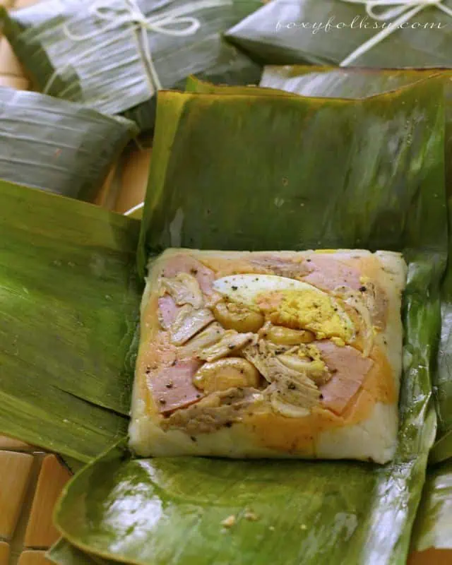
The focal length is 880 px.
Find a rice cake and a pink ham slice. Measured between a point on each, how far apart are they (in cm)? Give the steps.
Rice cake: pixel (269, 355), depth ≈ 36.8 cm
Pink ham slice: pixel (342, 374), depth ≈ 36.4 cm
Difference in the image plane ≈ 3.1 cm
Depth difference = 36.8 - 36.4 = 0.4 cm
Total distance = sqrt(difference in the image plane^2 + depth difference^2) = sqrt(3.1^2 + 0.4^2) = 3.1 cm
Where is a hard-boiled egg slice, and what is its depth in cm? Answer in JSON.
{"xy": [256, 286], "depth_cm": 39.1}
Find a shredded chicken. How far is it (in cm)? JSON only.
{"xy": [213, 412], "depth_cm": 36.2}
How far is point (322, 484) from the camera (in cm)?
35.4
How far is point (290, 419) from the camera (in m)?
0.356
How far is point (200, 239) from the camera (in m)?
0.430
